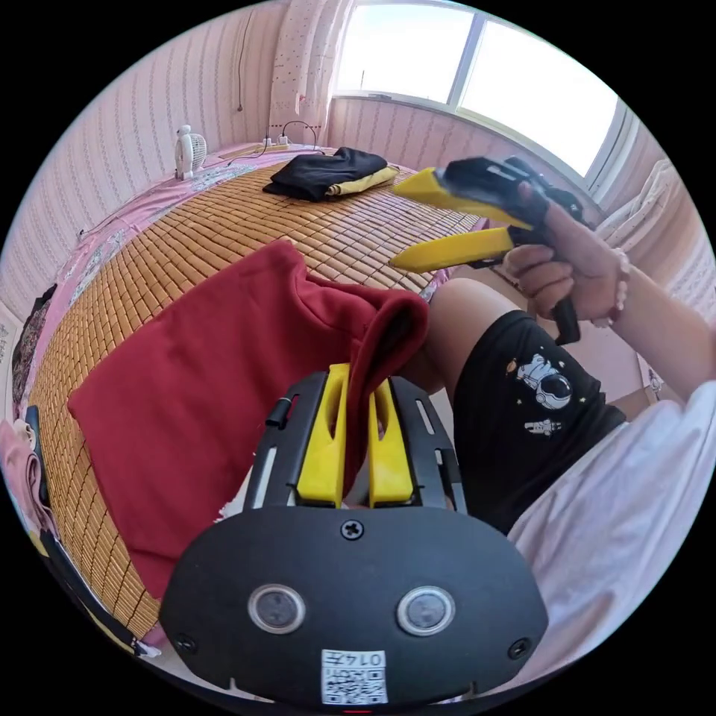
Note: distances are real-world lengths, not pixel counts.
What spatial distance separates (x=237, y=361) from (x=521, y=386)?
331 mm

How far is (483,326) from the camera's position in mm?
268

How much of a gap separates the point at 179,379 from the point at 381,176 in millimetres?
776

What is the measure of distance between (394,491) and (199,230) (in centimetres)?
67.3

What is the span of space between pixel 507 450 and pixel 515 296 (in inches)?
67.82

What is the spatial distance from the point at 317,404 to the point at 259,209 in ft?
2.03

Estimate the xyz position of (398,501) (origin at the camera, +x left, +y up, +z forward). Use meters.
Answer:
(-0.012, -0.045, 0.060)

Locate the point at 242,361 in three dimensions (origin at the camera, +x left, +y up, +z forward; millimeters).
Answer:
(139, 4, 220)

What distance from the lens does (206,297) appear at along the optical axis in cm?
23.4

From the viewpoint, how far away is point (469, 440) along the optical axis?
0.24 meters

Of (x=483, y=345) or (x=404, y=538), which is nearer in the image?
(x=404, y=538)

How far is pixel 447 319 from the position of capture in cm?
32.1

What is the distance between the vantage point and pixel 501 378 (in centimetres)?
22.3

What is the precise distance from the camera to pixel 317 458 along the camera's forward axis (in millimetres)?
70

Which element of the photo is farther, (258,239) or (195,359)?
(258,239)

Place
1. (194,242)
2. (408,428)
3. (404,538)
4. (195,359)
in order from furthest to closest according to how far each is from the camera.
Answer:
(194,242), (195,359), (408,428), (404,538)

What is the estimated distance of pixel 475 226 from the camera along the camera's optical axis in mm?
568

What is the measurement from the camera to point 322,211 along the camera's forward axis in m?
0.44

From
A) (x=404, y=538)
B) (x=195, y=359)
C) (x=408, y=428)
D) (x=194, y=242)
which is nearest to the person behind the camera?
(x=404, y=538)

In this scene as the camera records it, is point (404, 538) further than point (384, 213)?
No

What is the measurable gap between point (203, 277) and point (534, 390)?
1.823ft

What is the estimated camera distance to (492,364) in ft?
0.78

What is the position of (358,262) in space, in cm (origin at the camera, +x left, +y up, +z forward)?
(0.6, 19.2, 37.0)
